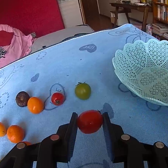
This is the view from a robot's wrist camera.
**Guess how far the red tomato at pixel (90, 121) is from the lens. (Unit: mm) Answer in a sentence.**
The distance from the camera to the red tomato at pixel (90, 121) is 104 mm.

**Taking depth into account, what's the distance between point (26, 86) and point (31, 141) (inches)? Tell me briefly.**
The distance of point (26, 86) from point (31, 141) is about 7.3 in.

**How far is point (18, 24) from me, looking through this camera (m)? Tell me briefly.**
Point (18, 24) lies at roughly 2.417 m from the camera.

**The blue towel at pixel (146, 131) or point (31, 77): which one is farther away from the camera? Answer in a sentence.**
Of the pair the blue towel at pixel (146, 131) and point (31, 77), the one farther out is point (31, 77).

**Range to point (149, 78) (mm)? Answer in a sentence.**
From where the picture was taken, point (149, 78) is about 236 mm away.

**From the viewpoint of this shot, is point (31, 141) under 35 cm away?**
Yes

